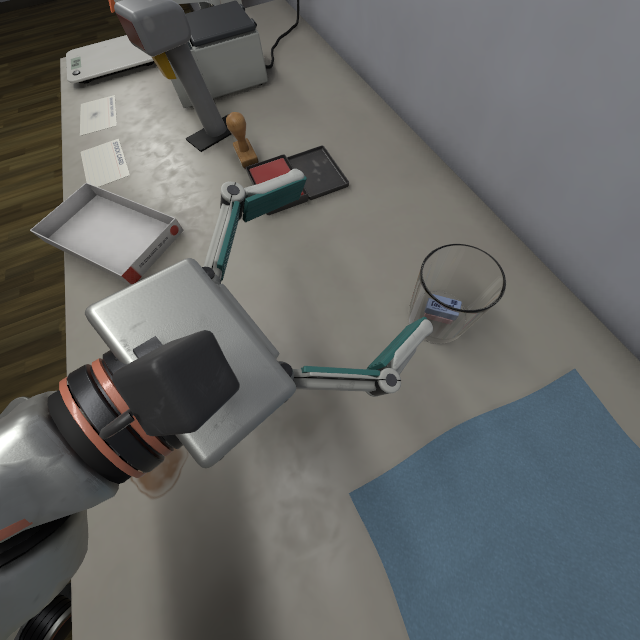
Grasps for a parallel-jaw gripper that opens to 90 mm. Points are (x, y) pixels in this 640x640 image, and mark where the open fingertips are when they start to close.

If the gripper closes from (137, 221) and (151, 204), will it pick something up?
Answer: Yes

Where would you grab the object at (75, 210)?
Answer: [[125, 217], [138, 199]]

